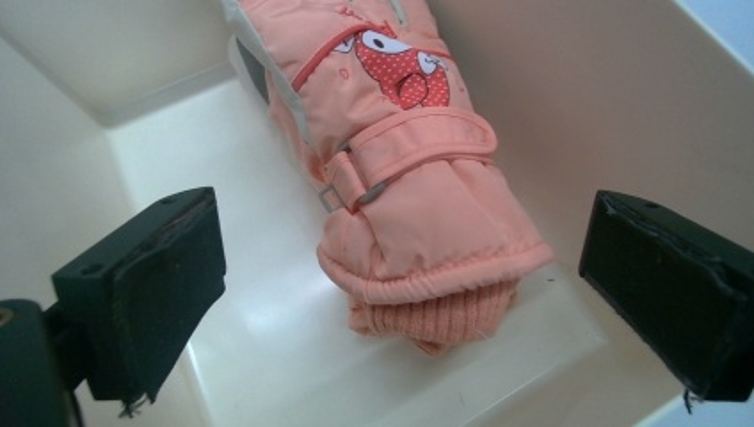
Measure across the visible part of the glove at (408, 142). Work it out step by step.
Physical span ≈ 7.7 cm
Endpoints: (315, 187), (474, 112)
Span in the image = sqrt((474 - 315)^2 + (187 - 112)^2) = 176 px
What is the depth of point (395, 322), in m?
0.143
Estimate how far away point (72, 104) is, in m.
0.227
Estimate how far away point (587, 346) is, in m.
0.212
